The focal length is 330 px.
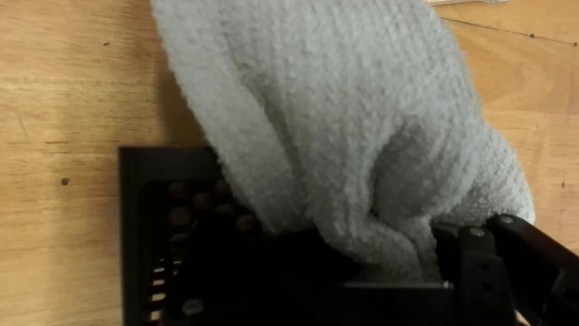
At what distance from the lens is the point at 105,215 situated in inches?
8.36

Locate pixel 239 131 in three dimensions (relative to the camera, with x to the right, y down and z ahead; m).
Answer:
(-0.018, -0.012, 0.115)

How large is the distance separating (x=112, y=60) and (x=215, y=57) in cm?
12.9

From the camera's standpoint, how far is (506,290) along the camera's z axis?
8.3cm

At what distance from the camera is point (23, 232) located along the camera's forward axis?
0.649 ft

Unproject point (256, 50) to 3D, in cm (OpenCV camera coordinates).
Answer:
(-1.2, -3.8, 11.1)

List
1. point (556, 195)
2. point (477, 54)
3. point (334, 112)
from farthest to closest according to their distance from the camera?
point (556, 195) > point (477, 54) > point (334, 112)

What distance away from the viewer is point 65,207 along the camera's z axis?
0.670 feet

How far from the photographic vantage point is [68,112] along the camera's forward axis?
201mm

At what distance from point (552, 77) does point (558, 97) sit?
0.02 meters

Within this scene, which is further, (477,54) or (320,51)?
(477,54)

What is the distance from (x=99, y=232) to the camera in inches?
8.34

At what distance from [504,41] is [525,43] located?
0.099 feet

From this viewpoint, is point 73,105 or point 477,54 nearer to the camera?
point 73,105

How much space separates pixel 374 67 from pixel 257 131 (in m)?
0.05

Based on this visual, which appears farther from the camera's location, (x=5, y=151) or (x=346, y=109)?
(x=5, y=151)

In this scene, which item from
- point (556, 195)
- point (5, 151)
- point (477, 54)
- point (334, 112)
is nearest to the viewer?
point (334, 112)

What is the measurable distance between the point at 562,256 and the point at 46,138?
0.833 feet

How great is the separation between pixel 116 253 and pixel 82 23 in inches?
5.69

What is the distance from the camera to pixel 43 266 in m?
0.20

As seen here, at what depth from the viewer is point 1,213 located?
0.634ft

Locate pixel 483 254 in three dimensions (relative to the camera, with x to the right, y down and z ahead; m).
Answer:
(0.058, 0.027, 0.100)

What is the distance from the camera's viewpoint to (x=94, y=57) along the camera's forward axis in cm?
20.4
